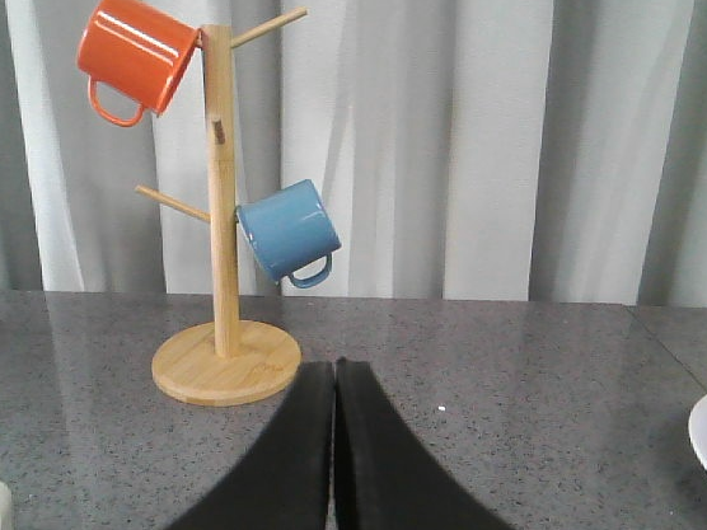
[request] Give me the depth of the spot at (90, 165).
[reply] 0.661 meters
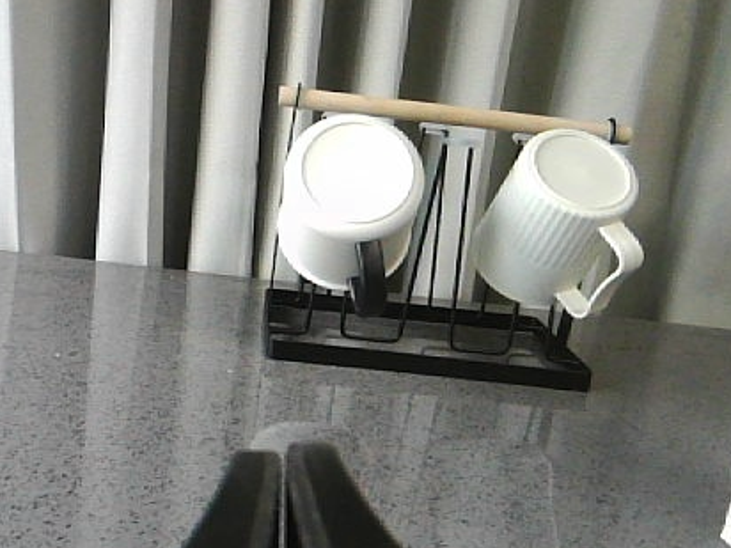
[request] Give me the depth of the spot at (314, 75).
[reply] 0.736 meters
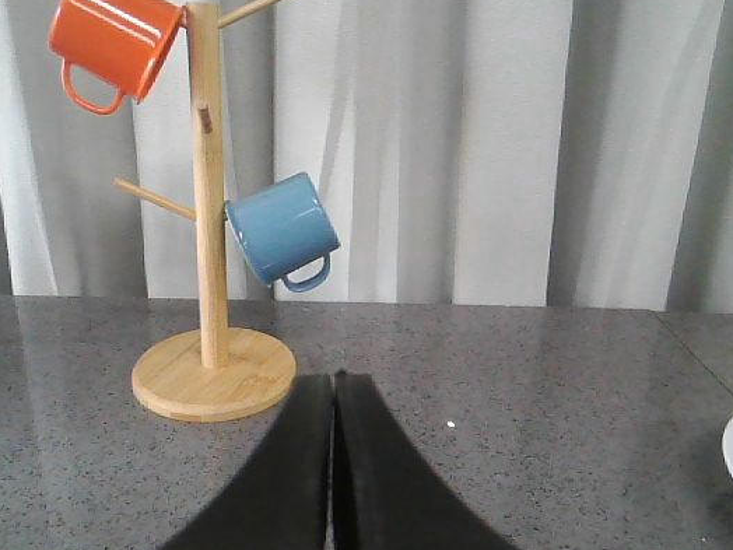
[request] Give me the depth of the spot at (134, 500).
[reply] 0.428 meters
